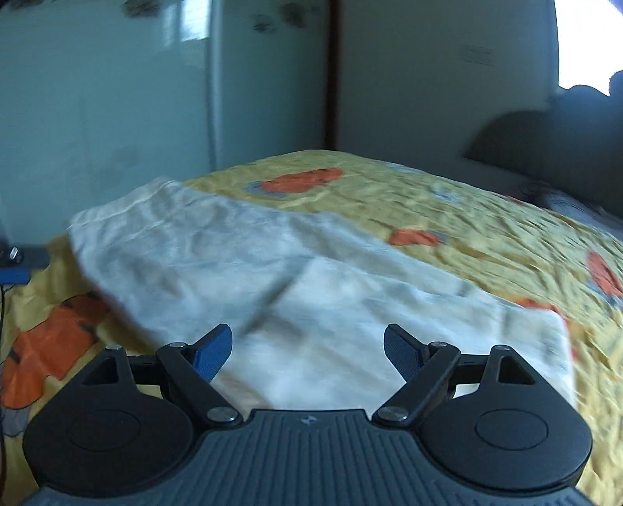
Prompt: What's the 3D distance pixel x=404, y=462 to pixel x=326, y=162?
Response: about 688 millimetres

Prompt: Determine whether pixel x=238, y=304 is located at a distance greater than 500 millimetres from the camera. (yes/no)
Response: no

Prompt: Find the depth of pixel x=480, y=345.
Response: about 172 millimetres

Prompt: Looking at this photo, is pixel x=264, y=191 or pixel x=488, y=168 farther from where the picture was taken?
Response: pixel x=488, y=168

Prompt: distance from camera to pixel x=326, y=162?
Response: about 673 millimetres

Prompt: Verify: pixel x=404, y=462 has smaller depth from the camera than pixel x=430, y=300. (yes/no)
Response: yes

Prompt: distance pixel x=480, y=345 and pixel x=430, y=300
Response: about 57 millimetres

